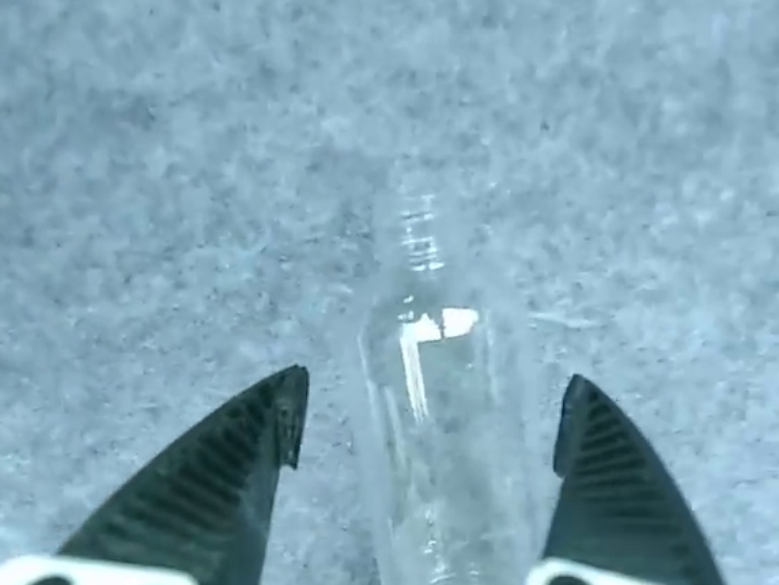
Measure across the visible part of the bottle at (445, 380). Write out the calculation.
Actual size ~ 4.2 cm
Endpoints: (356, 386), (523, 376)
Size in pixels = sqrt((523 - 356)**2 + (386 - 376)**2) = 167 px
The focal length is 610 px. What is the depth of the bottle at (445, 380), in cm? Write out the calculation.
Distance = focal length * actual size / size in pixels = 610 * 4.2 / 167 = 15.3 cm
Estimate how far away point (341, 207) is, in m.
0.143
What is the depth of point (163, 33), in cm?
13.3
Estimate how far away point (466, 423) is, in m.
0.155
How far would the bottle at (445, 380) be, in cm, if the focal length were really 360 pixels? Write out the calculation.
Distance = focal length * actual size / size in pixels = 360 * 4.2 / 167 = 9.1 cm
